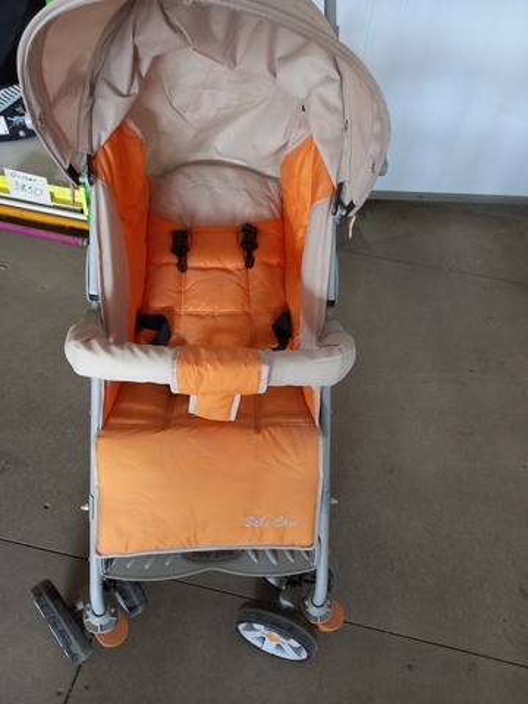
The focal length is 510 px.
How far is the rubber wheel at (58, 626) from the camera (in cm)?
98.3
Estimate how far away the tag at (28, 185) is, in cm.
198.0
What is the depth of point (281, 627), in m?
0.981
